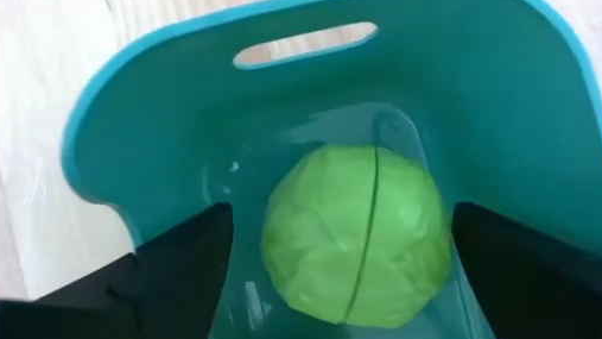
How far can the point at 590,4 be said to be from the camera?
0.134 meters

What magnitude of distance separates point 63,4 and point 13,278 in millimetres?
89

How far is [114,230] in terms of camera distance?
126 mm

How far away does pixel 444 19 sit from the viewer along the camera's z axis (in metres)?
0.076

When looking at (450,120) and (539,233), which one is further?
(450,120)

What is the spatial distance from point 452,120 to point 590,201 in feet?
0.147

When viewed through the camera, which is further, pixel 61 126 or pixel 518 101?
pixel 61 126

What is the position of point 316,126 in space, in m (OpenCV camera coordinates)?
(0.005, -0.014, 0.124)

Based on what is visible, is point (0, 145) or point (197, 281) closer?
point (197, 281)

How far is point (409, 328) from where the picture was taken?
12.8cm

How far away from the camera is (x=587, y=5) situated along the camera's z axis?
13.4 centimetres

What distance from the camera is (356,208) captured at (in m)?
0.087

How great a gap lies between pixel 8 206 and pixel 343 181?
0.357 ft

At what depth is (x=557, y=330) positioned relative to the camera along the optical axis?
0.069 meters

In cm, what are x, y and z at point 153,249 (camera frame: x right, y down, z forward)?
(-2.9, 1.6, 7.7)

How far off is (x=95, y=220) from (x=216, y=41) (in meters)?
0.086

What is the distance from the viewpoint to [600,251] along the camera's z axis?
2.84 inches

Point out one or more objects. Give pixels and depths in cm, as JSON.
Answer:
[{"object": "lime-green ball", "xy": [357, 234], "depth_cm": 8.6}]
